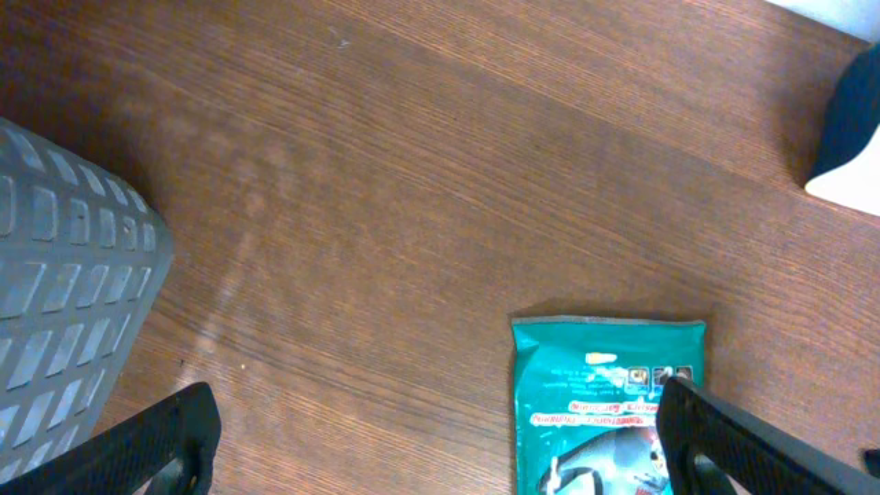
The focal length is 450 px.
> quick check: the green packet left or right of the tool tip
Right.
> How far in the gripper's pointing direction does the green packet lie beyond the fingertips?
7.2 in.
